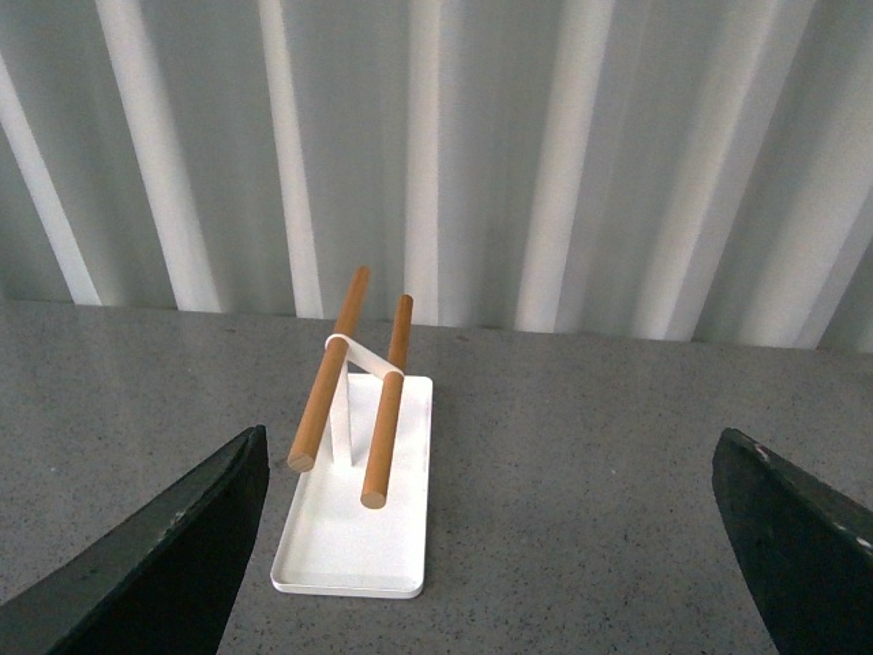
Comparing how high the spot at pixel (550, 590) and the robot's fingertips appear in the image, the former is lower.
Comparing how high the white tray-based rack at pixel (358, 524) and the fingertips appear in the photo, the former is lower.
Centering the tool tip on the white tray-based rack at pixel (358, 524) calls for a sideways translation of 7.1 cm left.
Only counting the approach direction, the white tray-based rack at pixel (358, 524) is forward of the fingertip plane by 22.1 cm.
